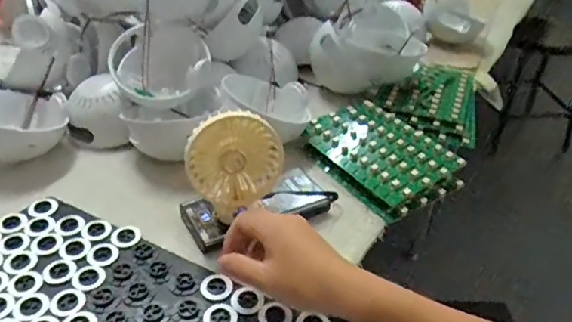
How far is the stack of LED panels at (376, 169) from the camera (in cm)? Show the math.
Edge pixels: (331, 112), (436, 200)
Physical span ≈ 17.1 cm
Span in the image = √((436 − 331)² + (200 − 112)²) = 137 px
Focal length ≈ 520 px
Distance = focal length × physical span / span in the image = 520 × 17.1 / 137 = 64.9 cm
